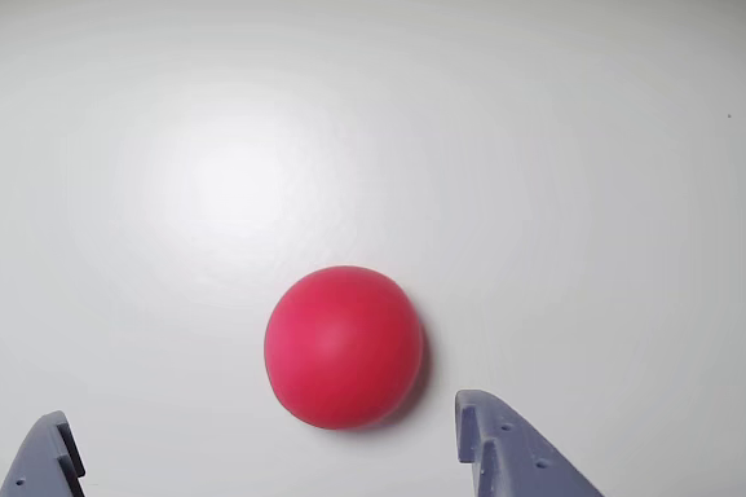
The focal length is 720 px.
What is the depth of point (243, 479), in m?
0.29
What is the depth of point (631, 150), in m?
0.31
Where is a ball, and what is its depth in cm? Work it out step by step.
Position in the image: (343, 348)
Edges: (344, 267), (344, 429)
Size in pixels = 429 - 267 = 162 px
Physical size: about 5.7 cm
Depth = focal length * physical size / size in pixels = 720 * 5.7 / 162 = 25.3 cm
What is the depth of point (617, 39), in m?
0.31
